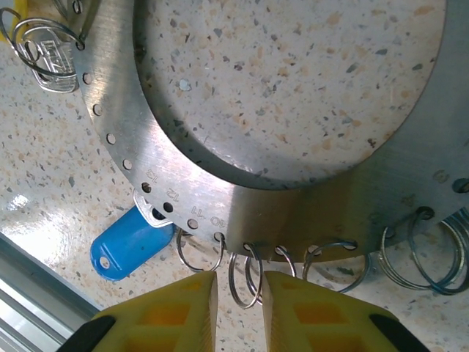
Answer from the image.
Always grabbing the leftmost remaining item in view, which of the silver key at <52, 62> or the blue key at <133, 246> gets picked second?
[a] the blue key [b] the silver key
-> [a]
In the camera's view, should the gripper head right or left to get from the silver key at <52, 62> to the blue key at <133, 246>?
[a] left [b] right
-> [b]
